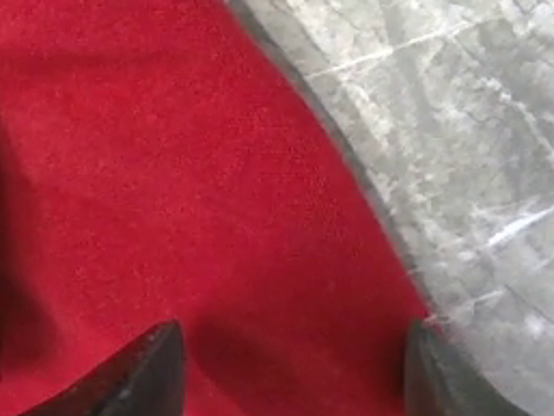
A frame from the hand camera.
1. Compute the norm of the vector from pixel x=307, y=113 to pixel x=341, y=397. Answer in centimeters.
5.4 centimetres.
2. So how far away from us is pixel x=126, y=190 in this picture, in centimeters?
14.9 centimetres.
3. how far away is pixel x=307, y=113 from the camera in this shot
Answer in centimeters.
14.1 centimetres.
